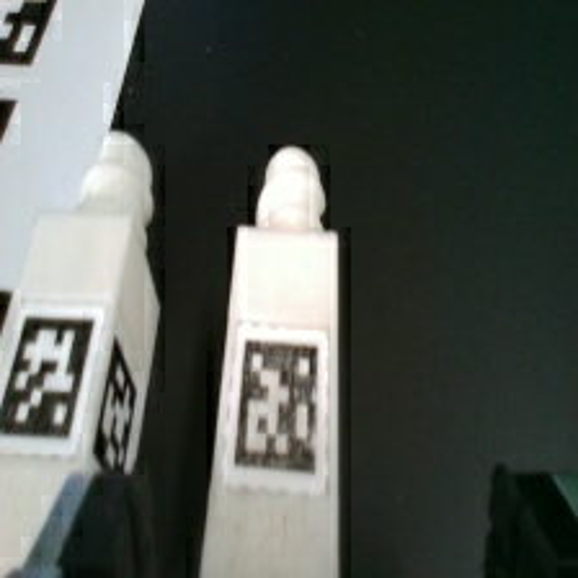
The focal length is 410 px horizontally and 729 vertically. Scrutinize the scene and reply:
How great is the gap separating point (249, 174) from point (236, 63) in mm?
40

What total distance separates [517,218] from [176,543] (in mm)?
139

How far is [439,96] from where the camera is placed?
180 mm

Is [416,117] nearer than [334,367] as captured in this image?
No

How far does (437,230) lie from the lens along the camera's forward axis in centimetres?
15.6

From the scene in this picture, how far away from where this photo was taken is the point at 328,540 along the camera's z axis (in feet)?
0.288

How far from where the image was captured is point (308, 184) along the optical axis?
0.133 m

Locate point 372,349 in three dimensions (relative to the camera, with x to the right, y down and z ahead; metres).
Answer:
(0.027, 0.013, 0.140)

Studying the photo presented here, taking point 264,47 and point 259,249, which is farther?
point 264,47

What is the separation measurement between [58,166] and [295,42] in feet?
0.353

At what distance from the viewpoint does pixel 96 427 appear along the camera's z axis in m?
0.101

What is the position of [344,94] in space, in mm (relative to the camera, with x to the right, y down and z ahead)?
(23, -48, 182)

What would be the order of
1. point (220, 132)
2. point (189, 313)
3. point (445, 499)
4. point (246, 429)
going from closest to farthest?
point (246, 429) < point (445, 499) < point (189, 313) < point (220, 132)

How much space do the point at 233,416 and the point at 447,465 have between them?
7.0 centimetres

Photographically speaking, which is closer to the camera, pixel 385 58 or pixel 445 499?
pixel 445 499

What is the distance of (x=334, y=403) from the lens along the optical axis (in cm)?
9.9

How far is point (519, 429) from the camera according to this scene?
13.0 cm

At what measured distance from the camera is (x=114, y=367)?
111mm

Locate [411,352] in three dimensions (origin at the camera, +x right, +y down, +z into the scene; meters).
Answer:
(0.041, 0.013, 0.140)

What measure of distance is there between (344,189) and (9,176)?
0.137 meters

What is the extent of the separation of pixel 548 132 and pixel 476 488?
10.0 cm

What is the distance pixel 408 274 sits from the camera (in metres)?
0.150

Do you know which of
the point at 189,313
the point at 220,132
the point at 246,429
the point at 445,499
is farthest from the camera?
the point at 220,132
